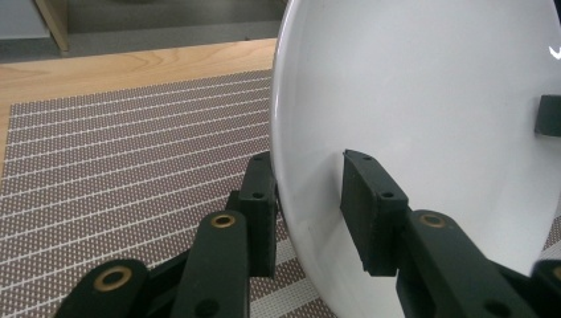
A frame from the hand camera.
I need the actual distance from the spot at (x=111, y=48) to the plate near (x=429, y=133), not the on-screen one. In mm, please. Leave out the unit. 1373
Could you work out the distance between the spot at (x=221, y=13) and the spot at (x=461, y=179) (mm)? Leave out the unit. 1612
Is the plate near (x=429, y=133) nearer the camera than the spot at (x=77, y=146), or is it the reverse? plate near (x=429, y=133)
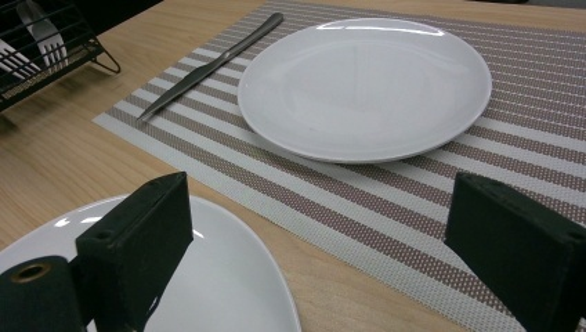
I need the actual distance from the spot at (x=194, y=38) to the plate near (x=362, y=86), not the on-screen one. In mm, please. Leave out the unit. 249
Could you work out the distance between the spot at (x=219, y=129) and the spot at (x=285, y=287) (mm)? Leave out the unit. 160
Is the spot at (x=578, y=253) nearer the camera than the spot at (x=219, y=129), or is it the reverse? spot at (x=578, y=253)
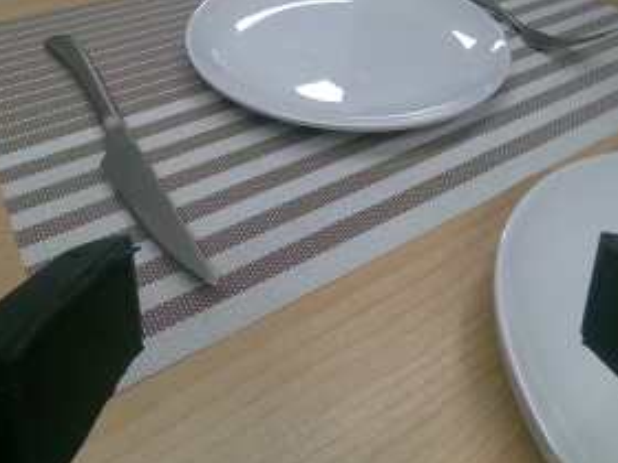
I need the actual distance from the spot at (x=62, y=380) to the steel table knife near (x=131, y=164), not the on-screen one. In mm, please. Leave out the unit. 180
Could you work out the distance between the spot at (x=29, y=386) and the spot at (x=270, y=353) (mm)? Leave out the unit. 121
Is the spot at (x=455, y=294) nearer the camera than the steel table knife near (x=131, y=164), or is it the reverse? spot at (x=455, y=294)
